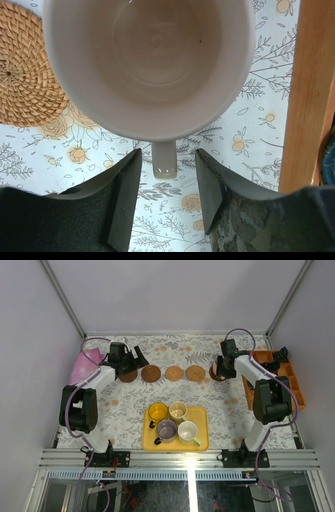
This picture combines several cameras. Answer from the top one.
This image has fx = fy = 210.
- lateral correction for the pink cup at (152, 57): Left.
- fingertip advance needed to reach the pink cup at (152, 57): 1.5 inches.
